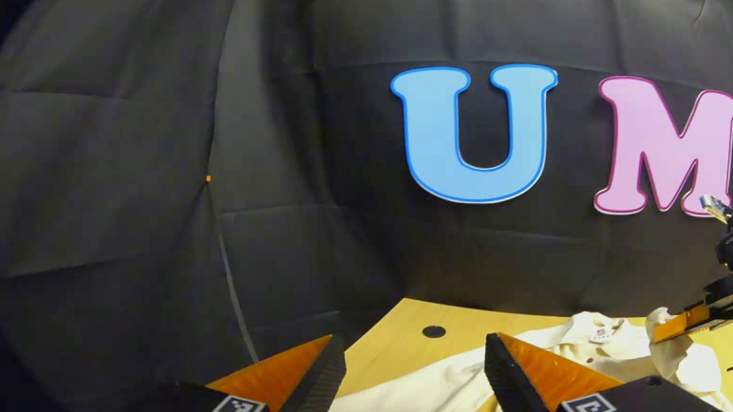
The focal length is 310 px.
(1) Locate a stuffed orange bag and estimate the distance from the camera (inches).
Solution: No stuffed orange bag in view
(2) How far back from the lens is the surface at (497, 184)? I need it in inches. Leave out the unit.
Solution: 22.0
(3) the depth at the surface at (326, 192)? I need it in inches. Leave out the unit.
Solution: 30.9
